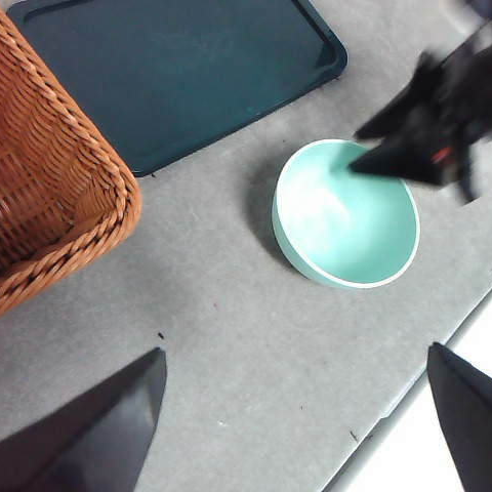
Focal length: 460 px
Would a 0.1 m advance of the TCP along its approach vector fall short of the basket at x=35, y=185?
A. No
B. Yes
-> B. Yes
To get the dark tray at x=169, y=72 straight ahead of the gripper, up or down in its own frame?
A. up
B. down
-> A. up
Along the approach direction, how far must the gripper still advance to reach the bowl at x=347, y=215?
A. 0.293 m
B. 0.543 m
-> A. 0.293 m
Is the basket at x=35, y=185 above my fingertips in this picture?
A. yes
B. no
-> A. yes
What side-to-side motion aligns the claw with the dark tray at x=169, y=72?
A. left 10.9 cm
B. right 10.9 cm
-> A. left 10.9 cm
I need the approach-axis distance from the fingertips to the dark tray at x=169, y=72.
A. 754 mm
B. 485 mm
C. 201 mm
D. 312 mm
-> D. 312 mm
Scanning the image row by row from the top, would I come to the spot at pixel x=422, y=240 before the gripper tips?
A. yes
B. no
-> A. yes
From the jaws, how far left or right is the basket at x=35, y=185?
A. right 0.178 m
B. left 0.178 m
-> B. left 0.178 m
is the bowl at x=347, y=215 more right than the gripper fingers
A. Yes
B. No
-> A. Yes
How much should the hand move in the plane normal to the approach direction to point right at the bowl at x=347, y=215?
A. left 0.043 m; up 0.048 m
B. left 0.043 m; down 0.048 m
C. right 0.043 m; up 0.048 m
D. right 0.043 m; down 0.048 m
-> D. right 0.043 m; down 0.048 m
